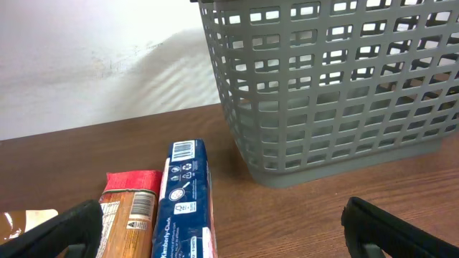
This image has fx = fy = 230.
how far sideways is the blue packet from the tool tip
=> 4.0 cm left
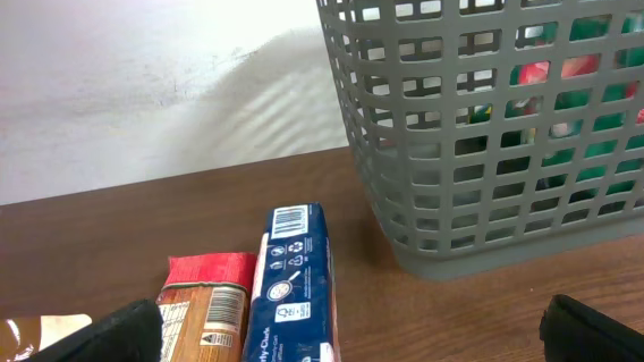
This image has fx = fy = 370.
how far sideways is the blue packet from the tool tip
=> 4.0 cm left
